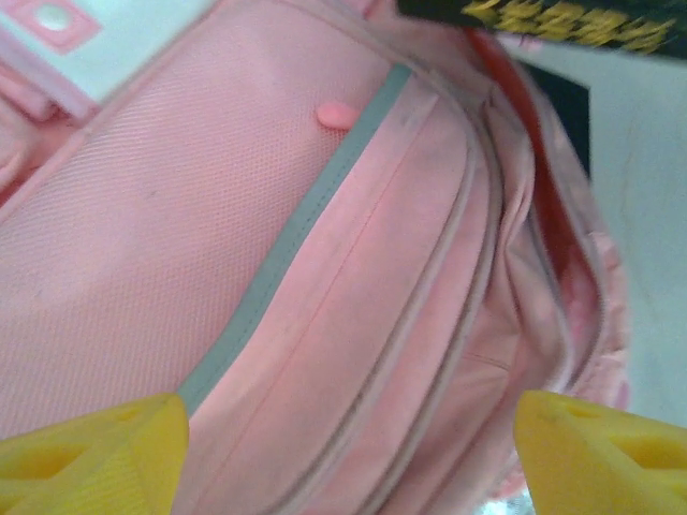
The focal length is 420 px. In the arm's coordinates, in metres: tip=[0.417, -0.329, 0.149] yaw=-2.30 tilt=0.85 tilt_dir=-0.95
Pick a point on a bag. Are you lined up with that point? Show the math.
Bag: pixel (323, 227)
Going straight down, the gripper lands at: (314, 416)
Gap right in the picture ≈ 0.002 m
Gap up in the picture ≈ 0.067 m
Picture right, in the arm's axes = (cos(yaw), sin(yaw)) = (cos(-2.30), sin(-2.30)) = (-0.666, -0.746)
Picture up, in the arm's axes = (-sin(yaw), cos(yaw)) = (0.746, -0.666)
Move = gap right × picture right + gap up × picture up = 0.002 × (-0.666, -0.746) + 0.067 × (0.746, -0.666) = (0.049, -0.046) m
New position = tip + move = (0.417, -0.329) + (0.049, -0.046) = (0.466, -0.375) m
Distance to move = √(0.049² + (-0.046)²) = 0.067 m
Lined up (within 0.02 m)? 0.067 ≥ 0.02, so no
